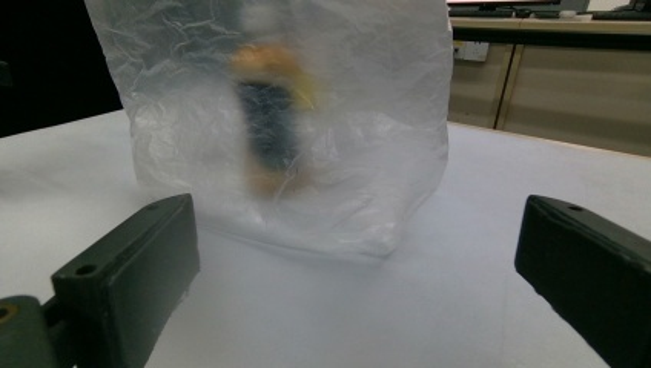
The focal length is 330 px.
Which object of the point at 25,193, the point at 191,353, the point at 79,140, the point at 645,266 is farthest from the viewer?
the point at 79,140

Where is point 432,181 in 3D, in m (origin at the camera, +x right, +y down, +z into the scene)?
(0.073, -0.001, 0.226)

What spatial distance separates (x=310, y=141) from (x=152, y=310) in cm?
17.9

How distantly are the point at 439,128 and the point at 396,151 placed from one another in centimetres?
3.0

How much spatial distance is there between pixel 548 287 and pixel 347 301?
146mm

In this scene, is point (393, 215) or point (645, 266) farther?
point (393, 215)

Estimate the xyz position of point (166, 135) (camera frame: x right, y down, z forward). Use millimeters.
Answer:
(-142, -43, 299)

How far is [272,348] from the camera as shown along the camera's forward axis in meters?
0.18

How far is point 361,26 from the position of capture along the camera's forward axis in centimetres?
18.7

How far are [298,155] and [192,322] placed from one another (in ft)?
0.43

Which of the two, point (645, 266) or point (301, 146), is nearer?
point (645, 266)

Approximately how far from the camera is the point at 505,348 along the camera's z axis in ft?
0.59

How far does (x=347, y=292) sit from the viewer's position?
8.55 inches

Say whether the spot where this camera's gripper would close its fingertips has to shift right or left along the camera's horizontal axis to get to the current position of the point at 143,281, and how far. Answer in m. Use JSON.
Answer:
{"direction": "left", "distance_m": 0.046}

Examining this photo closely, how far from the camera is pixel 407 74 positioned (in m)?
0.19

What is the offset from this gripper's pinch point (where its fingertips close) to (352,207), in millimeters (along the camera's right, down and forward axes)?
(11, 11, 131)

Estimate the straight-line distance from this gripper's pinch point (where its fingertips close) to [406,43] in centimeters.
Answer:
11.5

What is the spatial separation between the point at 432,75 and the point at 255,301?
173mm

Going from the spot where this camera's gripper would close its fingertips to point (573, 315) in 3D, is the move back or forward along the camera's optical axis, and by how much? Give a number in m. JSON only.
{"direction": "back", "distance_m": 0.039}

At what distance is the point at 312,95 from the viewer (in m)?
0.23

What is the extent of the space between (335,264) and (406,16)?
165mm

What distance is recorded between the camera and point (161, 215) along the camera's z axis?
3.11 inches

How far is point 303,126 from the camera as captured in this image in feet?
0.79

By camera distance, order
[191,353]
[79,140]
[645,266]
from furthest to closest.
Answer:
1. [79,140]
2. [191,353]
3. [645,266]

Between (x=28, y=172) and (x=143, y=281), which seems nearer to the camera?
(x=143, y=281)

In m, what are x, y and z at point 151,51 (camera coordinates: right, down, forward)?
(-0.151, -0.115, 0.288)

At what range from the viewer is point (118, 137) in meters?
0.48
